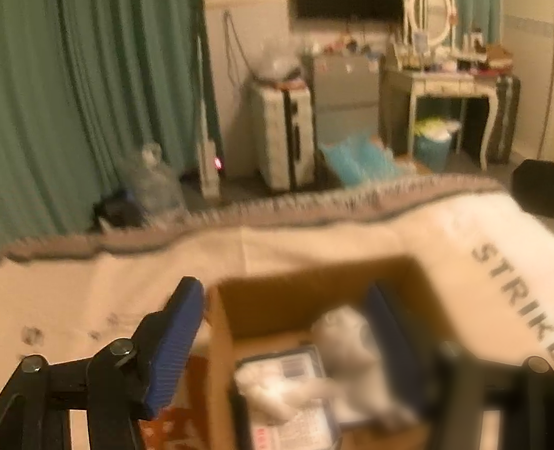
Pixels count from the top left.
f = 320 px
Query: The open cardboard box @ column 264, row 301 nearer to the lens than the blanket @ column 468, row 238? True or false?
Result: true
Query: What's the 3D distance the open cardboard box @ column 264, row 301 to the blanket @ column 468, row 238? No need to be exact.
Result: 343 millimetres
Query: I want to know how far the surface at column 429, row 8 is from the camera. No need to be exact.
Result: 1656 millimetres
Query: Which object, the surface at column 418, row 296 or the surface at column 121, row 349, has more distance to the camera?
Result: the surface at column 418, row 296
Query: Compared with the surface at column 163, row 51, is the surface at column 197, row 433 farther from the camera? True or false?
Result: false
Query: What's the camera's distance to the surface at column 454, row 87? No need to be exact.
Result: 1635 millimetres
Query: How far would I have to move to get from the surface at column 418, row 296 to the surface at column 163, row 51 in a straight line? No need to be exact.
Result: 1987 millimetres
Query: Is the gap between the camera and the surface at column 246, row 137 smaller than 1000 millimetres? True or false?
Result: false
